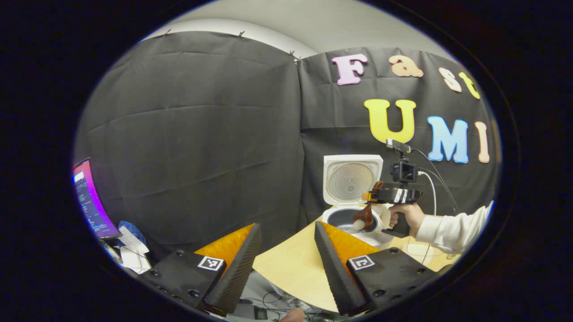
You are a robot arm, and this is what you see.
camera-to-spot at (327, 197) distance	62cm
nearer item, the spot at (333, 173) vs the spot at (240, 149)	The spot at (333, 173)
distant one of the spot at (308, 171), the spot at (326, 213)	The spot at (308, 171)
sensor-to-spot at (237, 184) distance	79cm
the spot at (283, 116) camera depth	102cm
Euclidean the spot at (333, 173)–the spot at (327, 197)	14cm
